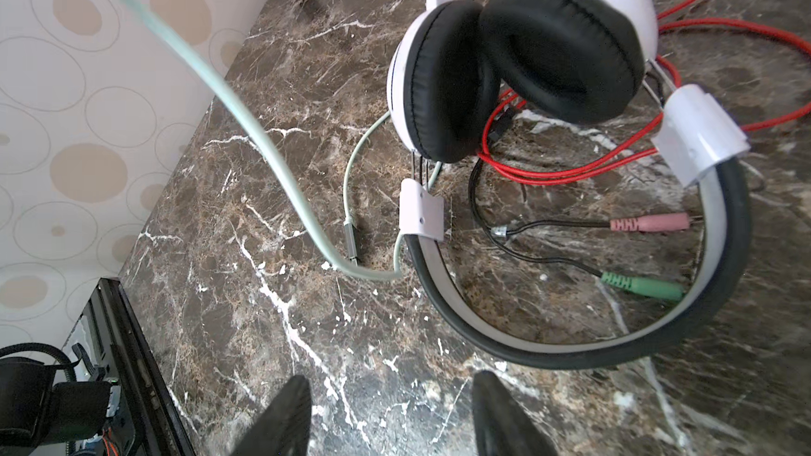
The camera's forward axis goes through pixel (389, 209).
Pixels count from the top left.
I'm trying to figure out where the pink plug is compared to the tips of the gripper fingers. Can you give me x, y, z in metres? The axes follow the camera: x right, y down, z forward. (0.151, -0.045, 0.075)
vector from the fingertips to the white-and-black headset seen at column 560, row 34, camera axes (x right, y down, z forward), in metres? (0.082, -0.130, 0.056)
